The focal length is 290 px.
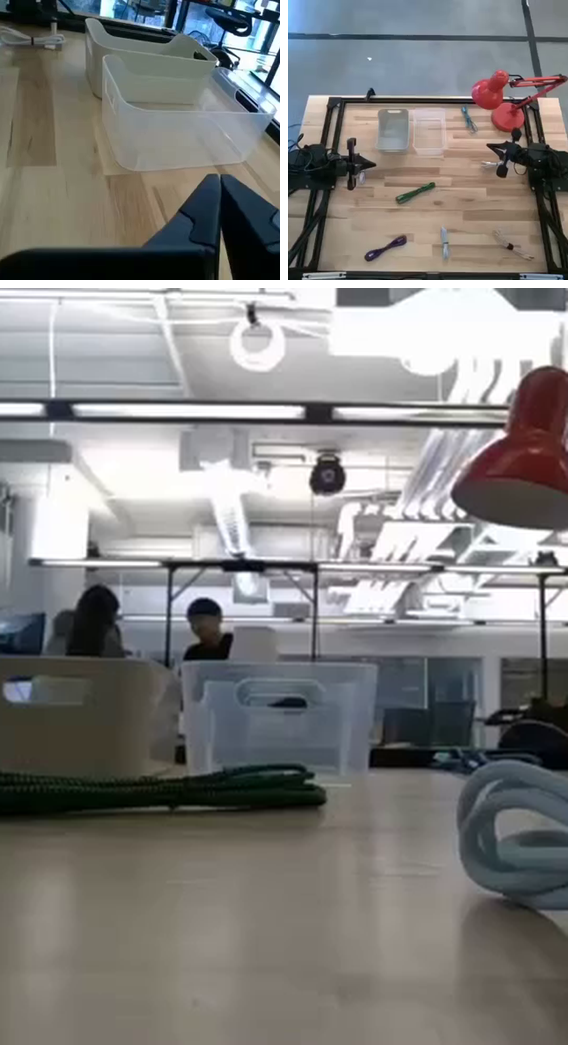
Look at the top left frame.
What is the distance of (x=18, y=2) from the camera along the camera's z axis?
2.042ft

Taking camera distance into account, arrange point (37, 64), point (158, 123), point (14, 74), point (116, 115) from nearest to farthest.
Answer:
point (158, 123), point (116, 115), point (14, 74), point (37, 64)

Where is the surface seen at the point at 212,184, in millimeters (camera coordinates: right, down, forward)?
(24, 15, 91)

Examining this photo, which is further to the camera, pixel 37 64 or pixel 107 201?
pixel 37 64

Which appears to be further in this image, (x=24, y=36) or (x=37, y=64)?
(x=24, y=36)

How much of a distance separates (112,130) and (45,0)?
0.474 meters

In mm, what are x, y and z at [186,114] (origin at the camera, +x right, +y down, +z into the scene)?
(46, -25, 279)

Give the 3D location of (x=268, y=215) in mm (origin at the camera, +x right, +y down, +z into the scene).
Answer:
(32, 19, 67)

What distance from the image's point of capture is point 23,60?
1.626 feet

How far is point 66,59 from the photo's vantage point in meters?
0.534

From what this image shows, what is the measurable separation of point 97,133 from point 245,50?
13.496ft

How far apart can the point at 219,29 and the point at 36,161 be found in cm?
357.7

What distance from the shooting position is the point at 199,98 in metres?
0.473

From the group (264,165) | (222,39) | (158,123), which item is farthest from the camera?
(222,39)

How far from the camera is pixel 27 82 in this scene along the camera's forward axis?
0.439m

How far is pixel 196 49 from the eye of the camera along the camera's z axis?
1.706 feet

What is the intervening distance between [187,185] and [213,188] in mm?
232

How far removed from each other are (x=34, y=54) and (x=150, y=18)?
2.561 m

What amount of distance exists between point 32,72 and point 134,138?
10.13 inches

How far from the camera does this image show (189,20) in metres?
3.386

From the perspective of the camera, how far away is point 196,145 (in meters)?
0.313

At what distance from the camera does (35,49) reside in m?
0.546

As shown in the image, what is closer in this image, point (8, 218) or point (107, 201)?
point (8, 218)
